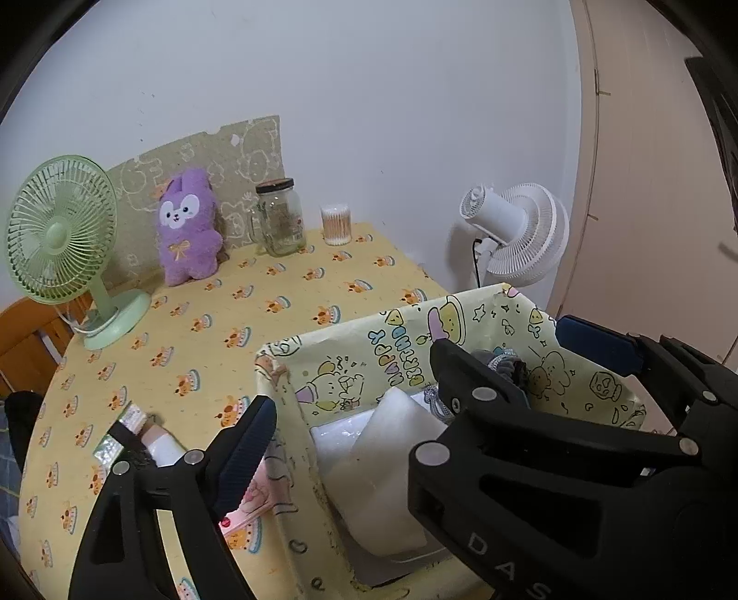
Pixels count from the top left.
[request] What's the depth to the tablecloth near (277, 286)?
[reply] 428 mm
[request] is point (252, 195) closer than 700 mm to the camera
Write 1 for yes and 0 for no.
[reply] 1
[request] Between point (438, 354) and point (162, 180), which is nearer the lens?
[reply] Point (438, 354)
[request] What's the z-distance of point (285, 194) from the camera?
[reply] 462 mm
